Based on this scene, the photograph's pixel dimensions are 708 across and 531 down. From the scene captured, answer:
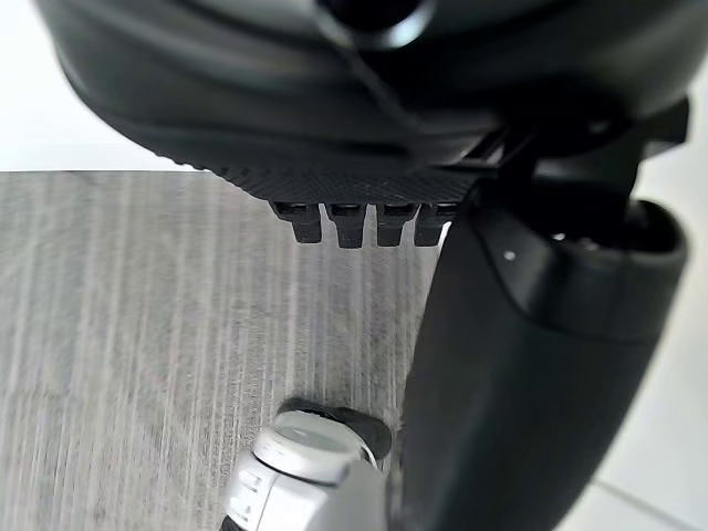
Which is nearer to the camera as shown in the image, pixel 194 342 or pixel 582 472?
pixel 582 472

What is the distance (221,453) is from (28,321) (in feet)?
1.445

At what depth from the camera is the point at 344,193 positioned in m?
0.077

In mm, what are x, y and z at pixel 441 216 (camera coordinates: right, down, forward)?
(22, -20, 102)

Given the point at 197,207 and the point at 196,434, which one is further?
the point at 197,207

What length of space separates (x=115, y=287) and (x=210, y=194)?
0.805ft

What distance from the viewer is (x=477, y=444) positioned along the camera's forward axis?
0.200 feet

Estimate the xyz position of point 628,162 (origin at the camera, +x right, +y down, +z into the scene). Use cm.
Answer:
(3.9, -1.8, 5.0)

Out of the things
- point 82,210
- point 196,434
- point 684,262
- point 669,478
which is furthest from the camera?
point 82,210

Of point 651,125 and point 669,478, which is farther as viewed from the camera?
point 669,478

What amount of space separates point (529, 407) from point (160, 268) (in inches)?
27.89

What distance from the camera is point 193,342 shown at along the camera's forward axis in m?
0.603

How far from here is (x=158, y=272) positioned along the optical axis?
62.2 centimetres

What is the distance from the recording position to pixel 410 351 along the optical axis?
607mm

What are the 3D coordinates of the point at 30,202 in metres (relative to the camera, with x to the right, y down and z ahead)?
(-0.664, -0.156, 0.638)

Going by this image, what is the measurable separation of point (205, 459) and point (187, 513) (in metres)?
0.096

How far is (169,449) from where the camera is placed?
57.3 cm

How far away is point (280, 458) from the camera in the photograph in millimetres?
249

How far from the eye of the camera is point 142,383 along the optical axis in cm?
59.0

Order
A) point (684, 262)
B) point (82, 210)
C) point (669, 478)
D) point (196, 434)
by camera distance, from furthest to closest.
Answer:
point (82, 210)
point (196, 434)
point (669, 478)
point (684, 262)

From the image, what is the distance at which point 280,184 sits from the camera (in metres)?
0.076

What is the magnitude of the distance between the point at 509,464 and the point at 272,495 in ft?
0.767
